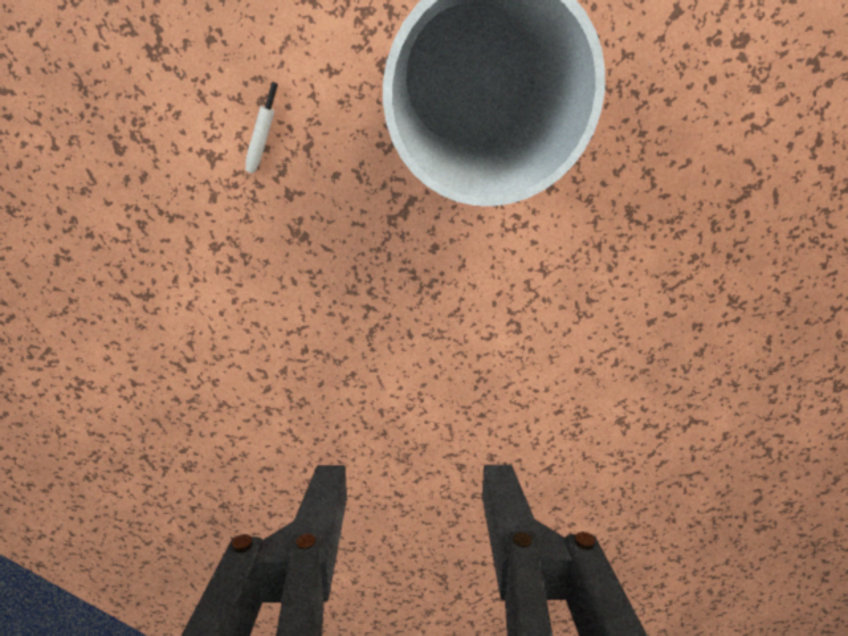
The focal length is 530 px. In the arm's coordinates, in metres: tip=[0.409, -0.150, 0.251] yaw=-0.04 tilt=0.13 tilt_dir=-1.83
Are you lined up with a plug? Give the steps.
Plug: pixel (261, 131)
Going straight down, the gripper lands at: (423, 260)
Gap right in the picture ≈ -0.087 m
Gap up in the picture ≈ 0.075 m
Picture right, in the arm's axes = (cos(yaw), sin(yaw)) = (cos(-0.04), sin(-0.04)) = (0.999, -0.040)
Picture up, in the arm's axes = (-sin(yaw), cos(yaw)) = (0.040, 0.999)
Move = gap right · picture right + gap up · picture up = -0.087 · (0.999, -0.040) + 0.075 · (0.040, 0.999) = (-0.084, 0.078) m
Goal = tip + move = (0.409, -0.150) + (-0.084, 0.078) = (0.325, -0.072) m
Distance to move = √((-0.084)² + 0.078²) = 0.115 m
Lined up (within 0.02 m)? 0.115 ≥ 0.02, so no
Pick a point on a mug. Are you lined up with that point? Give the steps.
Mug: pixel (493, 96)
Going straight down, the gripper lands at: (423, 260)
Gap right in the picture ≈ 0.036 m
Gap up in the picture ≈ 0.094 m
Picture right, in the arm's axes = (cos(yaw), sin(yaw)) = (cos(-0.04), sin(-0.04)) = (0.999, -0.040)
Picture up, in the arm's axes = (-sin(yaw), cos(yaw)) = (0.040, 0.999)
Move = gap right · picture right + gap up · picture up = 0.036 · (0.999, -0.040) + 0.094 · (0.040, 0.999) = (0.040, 0.092) m
Goal = tip + move = (0.409, -0.150) + (0.040, 0.092) = (0.449, -0.058) m
Distance to move = √(0.040² + 0.092²) = 0.100 m
Lined up (within 0.02 m)? 0.100 ≥ 0.02, so no
